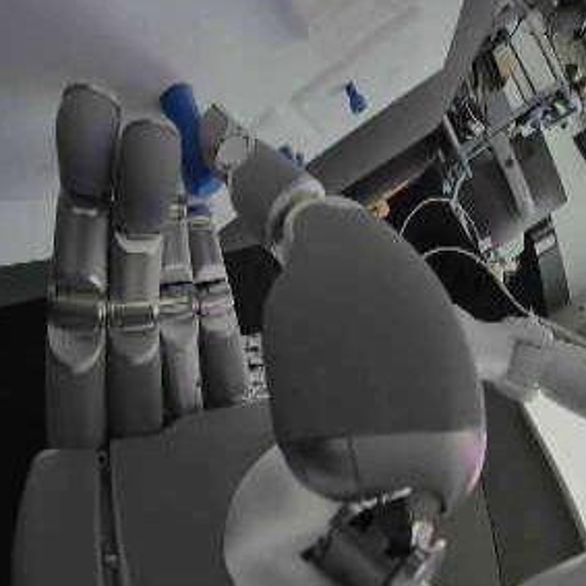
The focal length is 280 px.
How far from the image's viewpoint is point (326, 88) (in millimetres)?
193

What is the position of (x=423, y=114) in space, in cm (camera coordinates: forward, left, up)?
(44.9, -25.2, 25.4)

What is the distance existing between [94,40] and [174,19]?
0.109 ft

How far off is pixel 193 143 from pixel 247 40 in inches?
2.20

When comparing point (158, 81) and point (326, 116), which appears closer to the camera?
point (158, 81)

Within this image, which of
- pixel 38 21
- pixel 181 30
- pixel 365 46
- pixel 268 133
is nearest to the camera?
pixel 38 21

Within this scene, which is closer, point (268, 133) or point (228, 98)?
point (228, 98)

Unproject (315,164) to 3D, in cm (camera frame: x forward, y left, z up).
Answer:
(40.4, -3.7, 15.5)

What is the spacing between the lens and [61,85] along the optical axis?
0.072 metres

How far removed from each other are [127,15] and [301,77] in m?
0.126

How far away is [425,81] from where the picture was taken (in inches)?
11.86

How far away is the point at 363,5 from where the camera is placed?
12.7 centimetres

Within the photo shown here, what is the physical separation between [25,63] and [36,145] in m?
0.044

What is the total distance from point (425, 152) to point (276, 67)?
147.3 centimetres

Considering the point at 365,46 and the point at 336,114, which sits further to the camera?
the point at 336,114

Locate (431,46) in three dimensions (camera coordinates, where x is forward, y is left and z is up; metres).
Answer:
(0.211, -0.143, 0.183)

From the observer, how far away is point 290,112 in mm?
207

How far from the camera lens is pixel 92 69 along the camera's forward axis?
7.5 cm

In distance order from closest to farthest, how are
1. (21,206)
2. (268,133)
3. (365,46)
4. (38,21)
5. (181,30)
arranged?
(38,21), (181,30), (21,206), (365,46), (268,133)

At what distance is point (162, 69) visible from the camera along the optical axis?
0.326 ft

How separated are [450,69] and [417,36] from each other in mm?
173

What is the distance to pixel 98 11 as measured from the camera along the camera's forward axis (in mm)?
57

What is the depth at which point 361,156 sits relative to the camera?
1.651 feet
